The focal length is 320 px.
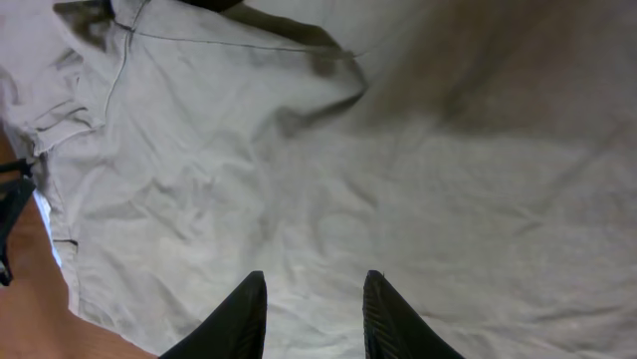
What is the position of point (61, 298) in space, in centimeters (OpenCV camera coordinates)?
(-34.0, 16.1, 42.7)

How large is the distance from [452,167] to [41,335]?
662mm

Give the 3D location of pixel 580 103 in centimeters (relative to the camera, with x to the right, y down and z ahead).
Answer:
(9.9, -2.8, 11.9)

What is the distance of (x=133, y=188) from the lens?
0.899ft

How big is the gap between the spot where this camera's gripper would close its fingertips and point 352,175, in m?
0.087

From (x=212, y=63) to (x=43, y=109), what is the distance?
0.247 meters

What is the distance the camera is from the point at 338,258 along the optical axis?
188 millimetres

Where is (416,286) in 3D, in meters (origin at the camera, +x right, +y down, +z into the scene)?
(0.053, 0.057, 0.170)

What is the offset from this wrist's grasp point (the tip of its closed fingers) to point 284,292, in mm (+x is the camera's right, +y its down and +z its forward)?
(-21, 41, 120)

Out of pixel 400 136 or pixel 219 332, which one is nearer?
pixel 219 332

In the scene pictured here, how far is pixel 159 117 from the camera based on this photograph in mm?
233

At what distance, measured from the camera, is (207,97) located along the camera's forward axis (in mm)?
206

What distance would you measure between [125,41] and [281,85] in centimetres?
9.8

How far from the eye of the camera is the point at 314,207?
0.188 metres

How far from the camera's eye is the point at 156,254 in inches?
11.04

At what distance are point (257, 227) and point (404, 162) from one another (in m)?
0.107

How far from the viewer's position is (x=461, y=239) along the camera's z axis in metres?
0.153

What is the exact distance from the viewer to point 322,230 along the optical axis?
189 mm

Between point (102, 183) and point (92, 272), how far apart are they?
126 millimetres

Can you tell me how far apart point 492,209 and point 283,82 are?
122 mm

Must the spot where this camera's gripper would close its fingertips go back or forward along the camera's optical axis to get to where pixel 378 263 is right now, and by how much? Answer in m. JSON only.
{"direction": "forward", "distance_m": 0.082}

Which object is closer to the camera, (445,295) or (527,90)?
(527,90)

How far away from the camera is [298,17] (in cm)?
16.5

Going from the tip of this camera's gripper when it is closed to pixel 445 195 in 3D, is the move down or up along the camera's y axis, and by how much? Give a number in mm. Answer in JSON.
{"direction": "up", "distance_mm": 27}

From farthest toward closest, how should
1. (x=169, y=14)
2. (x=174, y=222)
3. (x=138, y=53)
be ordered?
(x=174, y=222), (x=138, y=53), (x=169, y=14)

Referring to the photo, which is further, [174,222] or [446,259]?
[174,222]

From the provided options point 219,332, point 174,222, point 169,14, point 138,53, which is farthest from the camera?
point 174,222
